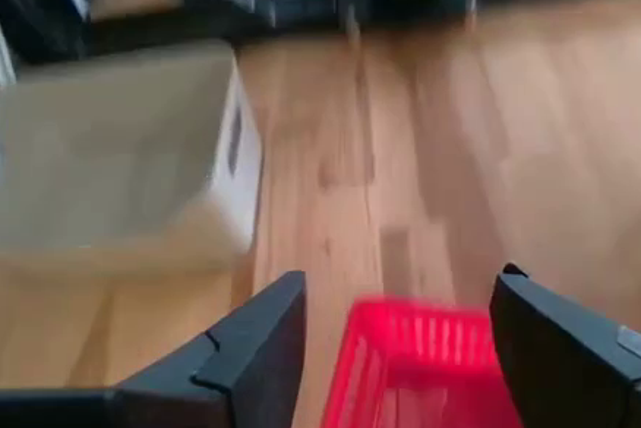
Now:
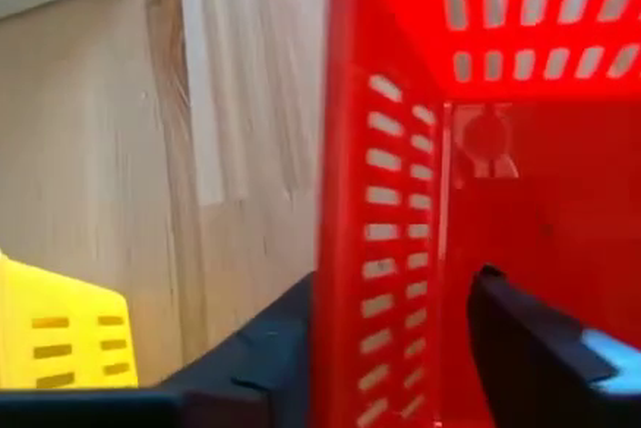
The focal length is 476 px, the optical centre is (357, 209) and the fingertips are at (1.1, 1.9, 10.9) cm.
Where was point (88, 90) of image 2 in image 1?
[188, 324]
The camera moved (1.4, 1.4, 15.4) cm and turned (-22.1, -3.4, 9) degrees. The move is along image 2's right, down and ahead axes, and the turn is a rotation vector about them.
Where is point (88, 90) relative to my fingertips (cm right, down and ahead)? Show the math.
In image 1: (188, 324)
Lens distortion: small
With the camera's turn undone = (188, 324) rotated by (22.1, 3.4, -9) degrees = (228, 160)
Shift in x = 228 - 88 = 140 px
Pixels from centre = 228 - 357 = -129 px
Depth = (focal length * move right - pixels from centre * move ahead) / shift = (476 * 1.4 - (-129) * 15.4) / 140 = (666.4 - (-1986.6)) / 140 = 2653 / 140 = 18.9 cm
Right of the camera: about -10.8 cm
Down from the camera: about -4.8 cm
From the fingertips = (right, down, depth) - fingertips = (-10.8, -4.8, 18.9) - (1.1, 1.9, 10.9) = (-11.9, -6.7, 8.0) cm
Between the fingers? no
